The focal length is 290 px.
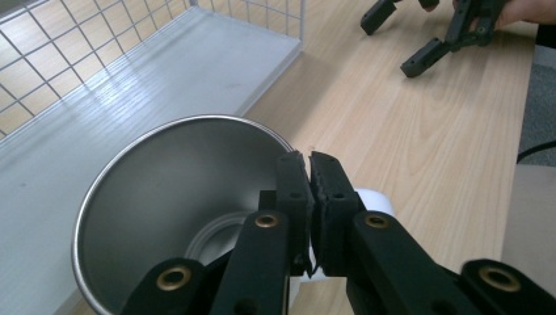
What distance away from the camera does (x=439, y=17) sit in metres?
0.352

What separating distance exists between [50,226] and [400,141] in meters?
0.273

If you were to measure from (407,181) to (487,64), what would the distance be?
18.5cm

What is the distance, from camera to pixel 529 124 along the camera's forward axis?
1.146 meters

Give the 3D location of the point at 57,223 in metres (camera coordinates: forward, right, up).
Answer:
(0.191, -0.150, -0.045)

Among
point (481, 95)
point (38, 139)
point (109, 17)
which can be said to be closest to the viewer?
point (38, 139)

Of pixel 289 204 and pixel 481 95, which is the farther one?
pixel 481 95

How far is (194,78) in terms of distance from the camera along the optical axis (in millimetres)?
273

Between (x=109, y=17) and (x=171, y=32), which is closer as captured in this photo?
(x=171, y=32)

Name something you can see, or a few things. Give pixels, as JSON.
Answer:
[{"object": "cup", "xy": [171, 190]}]

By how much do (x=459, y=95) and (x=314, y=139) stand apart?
15.6 centimetres

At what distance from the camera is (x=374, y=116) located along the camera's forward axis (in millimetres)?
264

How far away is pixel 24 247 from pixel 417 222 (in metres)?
0.266

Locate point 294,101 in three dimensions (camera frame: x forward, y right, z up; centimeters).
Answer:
(27.6, 1.6, 5.4)

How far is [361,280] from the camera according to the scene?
0.072 metres

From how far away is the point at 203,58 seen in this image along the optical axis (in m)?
0.290

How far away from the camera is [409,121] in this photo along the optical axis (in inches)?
10.22

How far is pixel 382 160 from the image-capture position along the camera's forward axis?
0.236m
